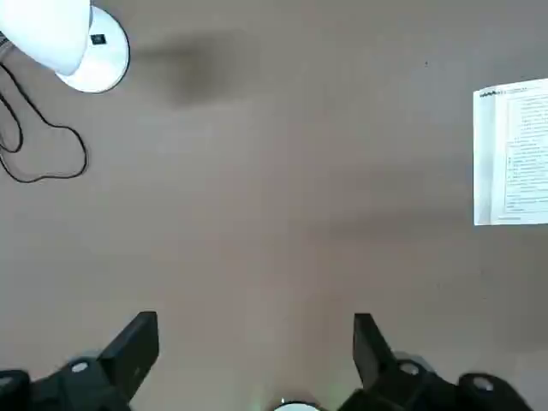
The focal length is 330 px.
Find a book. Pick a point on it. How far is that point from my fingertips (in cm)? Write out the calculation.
Where the fingertips would meet: at (257, 317), depth ≈ 15.6 cm
Book: at (510, 111), depth ≈ 54.1 cm
Ahead = object depth − fingertip depth = 54.1 − 15.6 = 38.5 cm
Right of the fingertips ≈ 39.5 cm
Down from the fingertips ≈ -21.3 cm
Distance = √(ahead² + right² + down²) = √(38.5² + 39.5² + (-21.3)²) = 59.1 cm
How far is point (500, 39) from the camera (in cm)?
54.6
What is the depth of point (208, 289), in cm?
65.3
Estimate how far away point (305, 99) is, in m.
0.575
